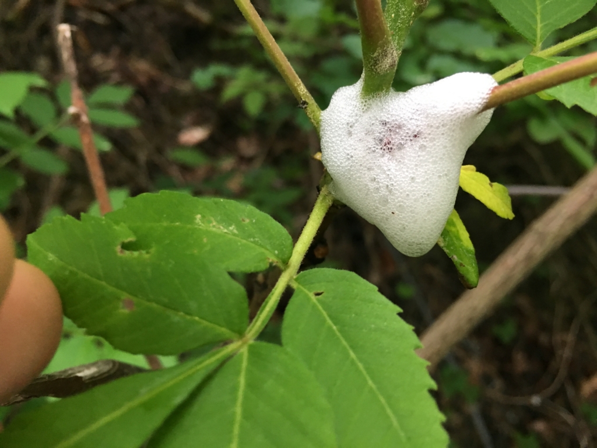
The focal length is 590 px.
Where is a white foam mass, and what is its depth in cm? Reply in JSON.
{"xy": [403, 153], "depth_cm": 13.2}
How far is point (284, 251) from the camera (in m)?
0.11
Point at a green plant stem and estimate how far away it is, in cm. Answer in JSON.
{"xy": [292, 263], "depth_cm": 11.1}
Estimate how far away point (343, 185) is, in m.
0.12
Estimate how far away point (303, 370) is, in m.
0.10
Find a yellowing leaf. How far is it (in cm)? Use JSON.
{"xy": [460, 249], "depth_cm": 11.8}
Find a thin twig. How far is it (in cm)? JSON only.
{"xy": [88, 135], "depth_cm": 16.5}
